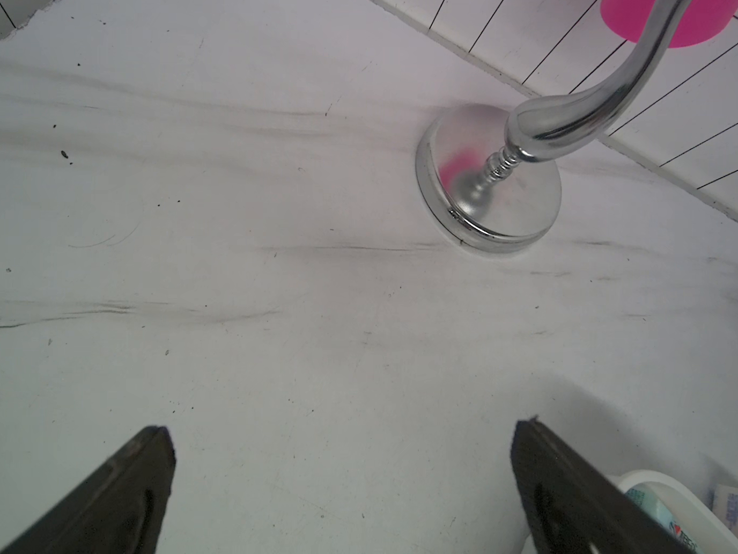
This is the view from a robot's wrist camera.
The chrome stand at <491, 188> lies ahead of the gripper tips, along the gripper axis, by 25.3 centimetres.
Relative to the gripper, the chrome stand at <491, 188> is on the right.
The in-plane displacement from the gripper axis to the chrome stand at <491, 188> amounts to 14.8 centimetres right and 2.7 centimetres down.
